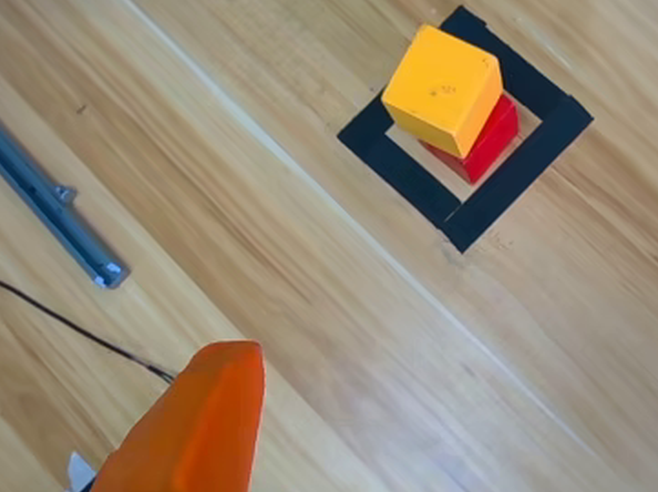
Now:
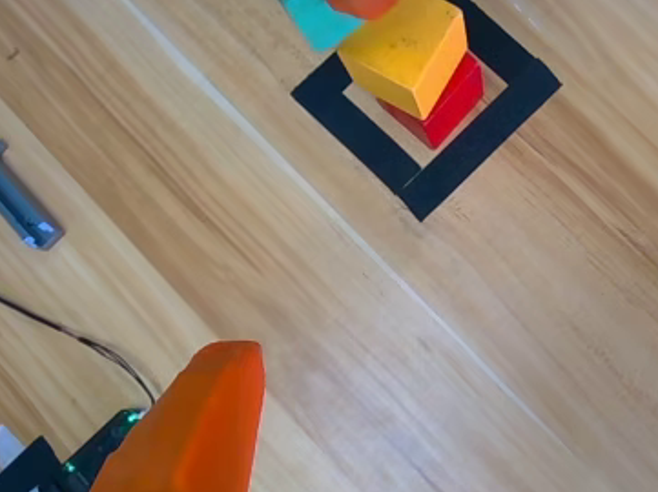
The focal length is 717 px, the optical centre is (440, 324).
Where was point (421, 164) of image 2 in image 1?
[462, 199]
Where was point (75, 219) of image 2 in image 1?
[140, 260]
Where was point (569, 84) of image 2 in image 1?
[601, 118]
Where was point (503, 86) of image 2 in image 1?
[538, 122]
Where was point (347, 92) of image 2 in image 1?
[389, 132]
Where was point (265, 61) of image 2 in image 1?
[312, 106]
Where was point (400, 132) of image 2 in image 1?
[441, 169]
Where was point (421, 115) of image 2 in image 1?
[461, 154]
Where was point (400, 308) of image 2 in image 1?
[444, 336]
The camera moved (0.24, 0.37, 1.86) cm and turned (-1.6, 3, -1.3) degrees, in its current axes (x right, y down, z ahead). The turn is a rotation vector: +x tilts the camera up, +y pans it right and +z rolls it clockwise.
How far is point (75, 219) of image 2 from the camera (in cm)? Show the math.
Same point in image 1: (140, 260)
Lens distortion: small
Corrected for the turn = (140, 260) rotated by (1.6, -3, 1.3) degrees = (96, 231)
Shift in x = 96 − 75 = 21 px
Pixels from centre = 96 − 440 = -344 px
Depth = (focal length × move right − pixels from centre × move ahead) ÷ shift = (717 × 0.24 − (-344) × 1.86) ÷ 21 = (172.08 − (-639.84)) ÷ 21 = 811.92 ÷ 21 = 38.7 cm
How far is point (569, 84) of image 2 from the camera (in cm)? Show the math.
Same point in image 1: (601, 118)
Lens distortion: small
Corrected for the turn = (601, 118) rotated by (1.6, -3, 1.3) degrees = (568, 102)
Shift in y = 102 − 84 = 18 px
Pixels from centre = 102 − 324 = -222 px
Depth = (focal length × move down − pixels from centre × move ahead) ÷ shift = (717 × 0.37 − (-222) × 1.86) ÷ 18 = (265.29 − (-412.92)) ÷ 18 = 678.21 ÷ 18 = 37.7 cm
